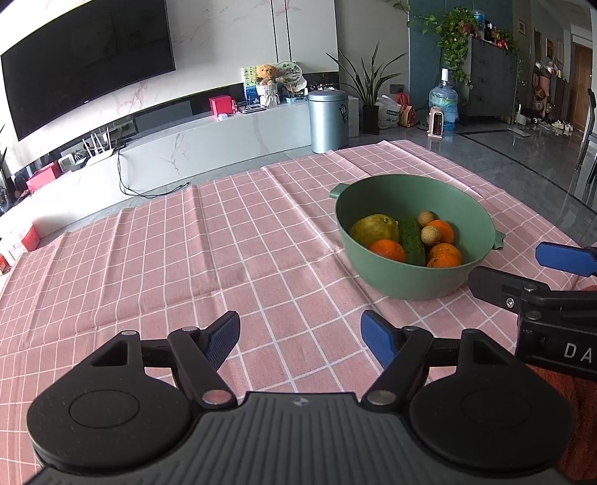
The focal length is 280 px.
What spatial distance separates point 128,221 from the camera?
50.6cm

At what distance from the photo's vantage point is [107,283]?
1.202 ft

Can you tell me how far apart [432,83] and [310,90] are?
139.0 cm

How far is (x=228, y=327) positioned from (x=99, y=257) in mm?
447

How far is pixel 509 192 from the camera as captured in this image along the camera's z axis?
4.169 feet

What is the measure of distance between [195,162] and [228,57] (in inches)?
29.93

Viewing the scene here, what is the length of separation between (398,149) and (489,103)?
8.991ft

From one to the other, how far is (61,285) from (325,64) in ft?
6.945

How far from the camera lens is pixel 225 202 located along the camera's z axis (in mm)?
515

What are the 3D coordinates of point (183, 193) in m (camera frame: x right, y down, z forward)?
(-0.250, -0.108, 0.571)

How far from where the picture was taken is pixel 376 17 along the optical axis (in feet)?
5.478

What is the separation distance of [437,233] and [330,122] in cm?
144.6

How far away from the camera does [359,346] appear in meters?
0.266

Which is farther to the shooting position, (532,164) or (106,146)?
(532,164)

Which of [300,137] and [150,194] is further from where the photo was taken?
[300,137]

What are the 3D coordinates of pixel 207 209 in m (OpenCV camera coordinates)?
(-0.170, -0.063, 0.504)

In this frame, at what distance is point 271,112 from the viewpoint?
5.386 feet

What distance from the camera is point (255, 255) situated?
387 mm

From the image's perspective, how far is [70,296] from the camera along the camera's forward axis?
13.66 inches

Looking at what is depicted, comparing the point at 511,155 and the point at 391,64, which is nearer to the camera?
the point at 511,155

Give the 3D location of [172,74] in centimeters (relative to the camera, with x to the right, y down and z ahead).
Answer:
(-81.2, -108.6, 143.3)

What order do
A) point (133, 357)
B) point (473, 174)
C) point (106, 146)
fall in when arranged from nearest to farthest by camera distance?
point (133, 357) → point (473, 174) → point (106, 146)

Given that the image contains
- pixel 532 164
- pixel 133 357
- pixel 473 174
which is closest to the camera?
pixel 133 357
